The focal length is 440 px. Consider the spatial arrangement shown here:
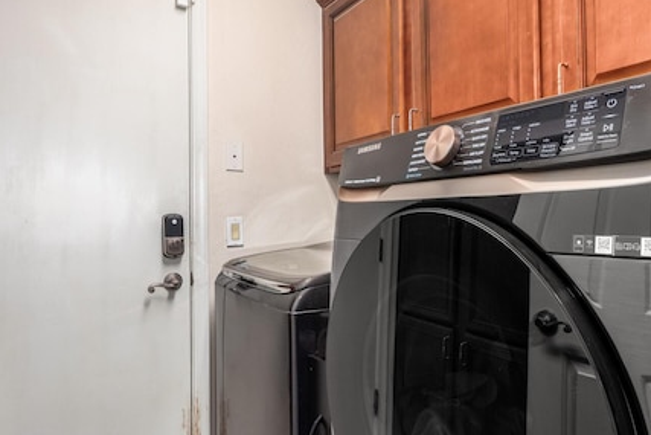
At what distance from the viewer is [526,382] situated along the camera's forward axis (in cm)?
55

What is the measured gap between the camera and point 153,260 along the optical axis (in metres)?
1.70

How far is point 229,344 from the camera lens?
1.51m

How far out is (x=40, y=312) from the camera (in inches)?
60.4

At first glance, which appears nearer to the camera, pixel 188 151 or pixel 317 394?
pixel 317 394

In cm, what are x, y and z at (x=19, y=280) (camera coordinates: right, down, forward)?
(-97, 20, 151)

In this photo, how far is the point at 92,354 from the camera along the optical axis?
160 centimetres

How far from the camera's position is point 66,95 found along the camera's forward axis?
157cm

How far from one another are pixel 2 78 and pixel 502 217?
5.27 feet

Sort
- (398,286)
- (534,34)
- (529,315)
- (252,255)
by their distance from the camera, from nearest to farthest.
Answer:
1. (529,315)
2. (398,286)
3. (534,34)
4. (252,255)

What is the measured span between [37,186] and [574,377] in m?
1.63

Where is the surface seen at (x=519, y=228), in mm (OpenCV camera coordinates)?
(256, 14, 565)

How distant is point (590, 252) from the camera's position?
0.48 m

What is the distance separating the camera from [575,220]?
1.64 feet

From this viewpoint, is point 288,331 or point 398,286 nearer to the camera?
point 398,286

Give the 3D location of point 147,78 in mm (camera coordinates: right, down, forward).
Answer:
(-651, -514, 1697)

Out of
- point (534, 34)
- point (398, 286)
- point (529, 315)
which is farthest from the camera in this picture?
point (534, 34)

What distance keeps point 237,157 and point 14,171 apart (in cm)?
73

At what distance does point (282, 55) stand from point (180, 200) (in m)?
0.77

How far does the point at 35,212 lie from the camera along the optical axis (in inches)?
60.3

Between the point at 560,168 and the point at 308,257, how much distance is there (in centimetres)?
107

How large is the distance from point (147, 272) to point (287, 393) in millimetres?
823
